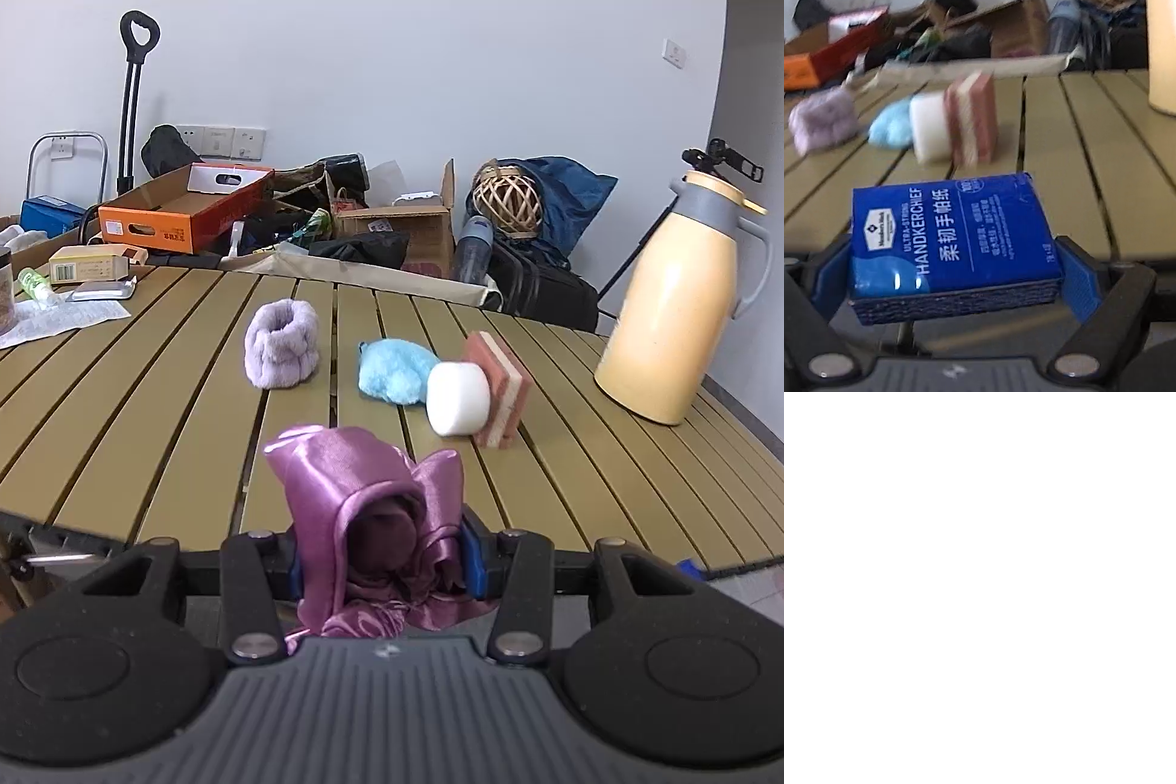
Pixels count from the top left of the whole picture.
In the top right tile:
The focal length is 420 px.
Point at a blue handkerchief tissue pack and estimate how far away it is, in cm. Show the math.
Position in the image: (951, 239)
Opposite edges: (850, 258), (1053, 239)
Span in pixels = √((1053 - 850)² + (258 - 239)²) = 204 px
True span ≈ 6.2 cm
Distance = focal length × true span / span in pixels = 420 × 6.2 / 204 = 12.8 cm
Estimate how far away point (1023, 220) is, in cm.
13.1
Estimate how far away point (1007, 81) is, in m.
0.712
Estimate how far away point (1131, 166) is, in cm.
32.8
